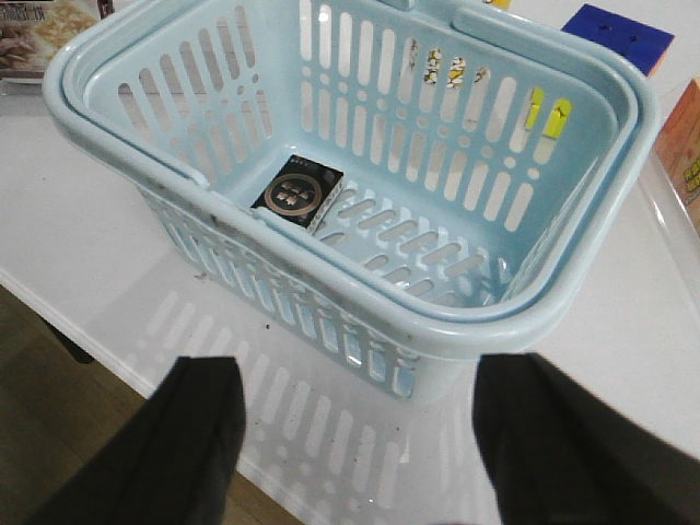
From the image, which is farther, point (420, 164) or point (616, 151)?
point (420, 164)

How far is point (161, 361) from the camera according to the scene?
16.14 inches

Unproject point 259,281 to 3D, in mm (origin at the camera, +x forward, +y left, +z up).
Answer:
(372, 60, -22)

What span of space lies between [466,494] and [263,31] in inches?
14.65

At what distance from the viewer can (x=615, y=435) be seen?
0.08 meters

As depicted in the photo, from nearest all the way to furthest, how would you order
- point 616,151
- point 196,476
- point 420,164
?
1. point 196,476
2. point 616,151
3. point 420,164

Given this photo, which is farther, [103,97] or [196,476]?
[103,97]

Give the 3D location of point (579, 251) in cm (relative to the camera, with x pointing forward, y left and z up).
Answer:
(24.3, -10.4, -0.1)

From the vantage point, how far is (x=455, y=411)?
15.27 inches

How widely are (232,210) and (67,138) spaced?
122 millimetres

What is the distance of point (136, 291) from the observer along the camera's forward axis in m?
0.44

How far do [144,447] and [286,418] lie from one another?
0.31 m

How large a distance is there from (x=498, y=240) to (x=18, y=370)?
1210 mm

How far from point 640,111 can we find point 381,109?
0.20 m

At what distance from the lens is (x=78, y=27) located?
0.54m

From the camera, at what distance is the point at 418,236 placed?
18.35 inches

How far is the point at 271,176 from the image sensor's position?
1.647 ft

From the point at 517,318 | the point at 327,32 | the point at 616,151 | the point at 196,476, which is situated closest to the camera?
the point at 196,476

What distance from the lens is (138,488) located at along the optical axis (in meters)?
0.07

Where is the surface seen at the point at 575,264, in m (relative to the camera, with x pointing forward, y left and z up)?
(0.238, -0.101, -0.006)

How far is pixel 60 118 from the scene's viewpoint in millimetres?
294

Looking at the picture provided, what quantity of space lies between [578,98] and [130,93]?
31.2 cm

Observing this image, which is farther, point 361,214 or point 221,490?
point 361,214
